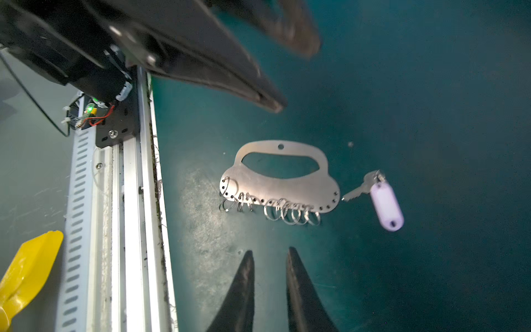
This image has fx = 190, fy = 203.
Query: My fingers vs the pale white oblong plastic tag at 382,194: how far apart, left to right, in centimeters?
Result: right by 13.4
Query: Under 30 centimetres from my fingertips to the key at 373,176?
Result: Yep
Query: Say the depth of the pale white oblong plastic tag at 382,194. Measure in centimeters.
Result: 21.1
